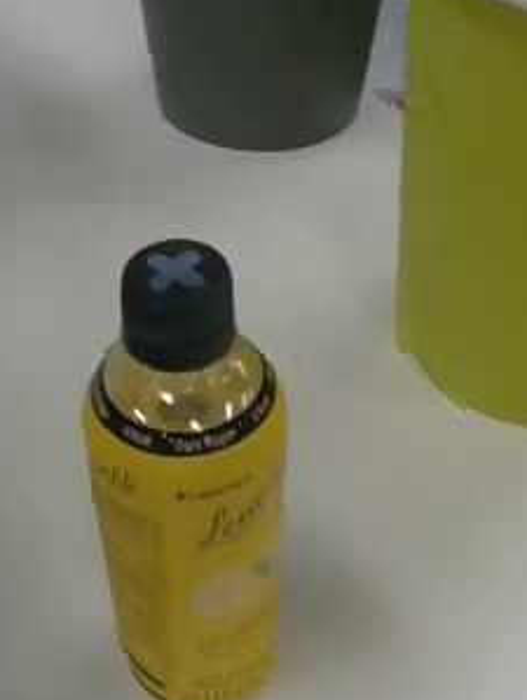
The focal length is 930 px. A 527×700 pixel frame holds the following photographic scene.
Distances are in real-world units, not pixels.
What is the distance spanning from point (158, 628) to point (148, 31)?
0.468m

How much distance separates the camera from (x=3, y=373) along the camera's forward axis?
50.5 cm

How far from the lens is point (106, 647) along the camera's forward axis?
0.389 m

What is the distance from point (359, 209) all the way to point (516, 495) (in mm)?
244

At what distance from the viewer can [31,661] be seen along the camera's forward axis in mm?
383

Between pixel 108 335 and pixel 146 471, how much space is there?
278mm

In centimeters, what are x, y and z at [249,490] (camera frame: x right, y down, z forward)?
(-0.4, 4.2, 27.3)

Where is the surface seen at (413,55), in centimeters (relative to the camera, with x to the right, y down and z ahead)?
(6.6, -13.1, 40.8)

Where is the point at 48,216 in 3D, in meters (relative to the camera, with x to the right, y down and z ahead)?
(-0.141, -0.088, 0.608)

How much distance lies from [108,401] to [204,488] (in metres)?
0.037

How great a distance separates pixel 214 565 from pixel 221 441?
5.3 centimetres

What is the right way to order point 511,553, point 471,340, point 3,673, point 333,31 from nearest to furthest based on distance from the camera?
point 3,673 → point 511,553 → point 471,340 → point 333,31

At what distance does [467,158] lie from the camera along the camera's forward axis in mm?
392

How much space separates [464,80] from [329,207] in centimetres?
25.6

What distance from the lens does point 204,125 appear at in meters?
0.663

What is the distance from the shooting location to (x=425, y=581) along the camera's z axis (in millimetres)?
417

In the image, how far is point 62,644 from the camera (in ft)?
1.278

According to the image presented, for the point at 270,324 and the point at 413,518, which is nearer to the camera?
the point at 413,518

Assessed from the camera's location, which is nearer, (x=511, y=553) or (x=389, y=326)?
(x=511, y=553)

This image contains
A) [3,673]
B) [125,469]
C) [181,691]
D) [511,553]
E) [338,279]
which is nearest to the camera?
[125,469]

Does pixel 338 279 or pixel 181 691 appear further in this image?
pixel 338 279

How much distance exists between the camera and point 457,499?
451 mm

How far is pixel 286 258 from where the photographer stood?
1.912 feet
